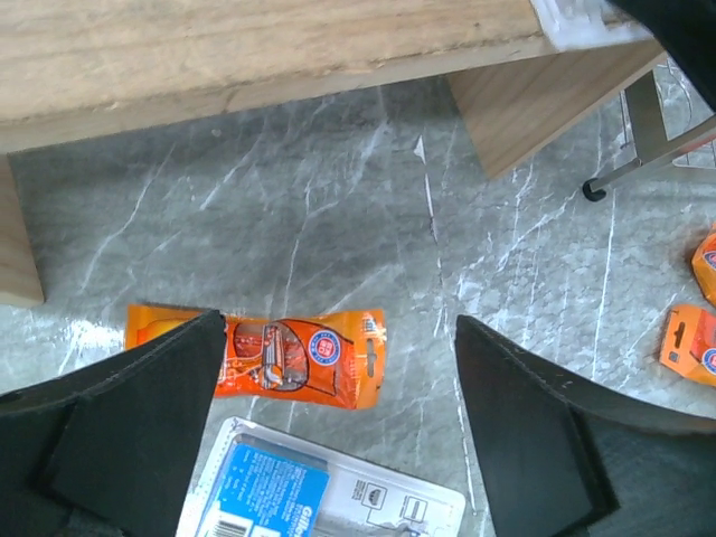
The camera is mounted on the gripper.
How far ahead of the fingertips, along the gripper's axis, is the orange pack at x=324, y=360? I need it in m.
Answer:
0.070 m
Is the orange pack at x=324, y=360 to the gripper's left or to its right?
Answer:
left
